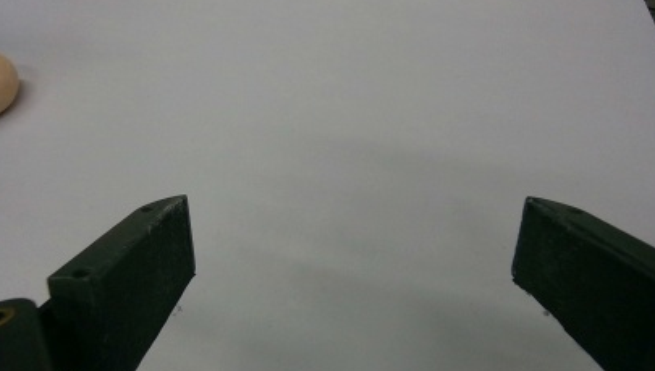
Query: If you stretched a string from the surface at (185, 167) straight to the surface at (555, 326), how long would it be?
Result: about 15.7cm
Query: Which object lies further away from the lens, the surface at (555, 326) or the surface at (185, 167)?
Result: the surface at (185, 167)
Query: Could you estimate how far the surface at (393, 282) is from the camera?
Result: about 12.5cm
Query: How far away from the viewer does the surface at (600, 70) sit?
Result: about 19.4cm
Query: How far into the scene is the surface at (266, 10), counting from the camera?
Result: about 24.9cm
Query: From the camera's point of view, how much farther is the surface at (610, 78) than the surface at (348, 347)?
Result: about 7.6cm
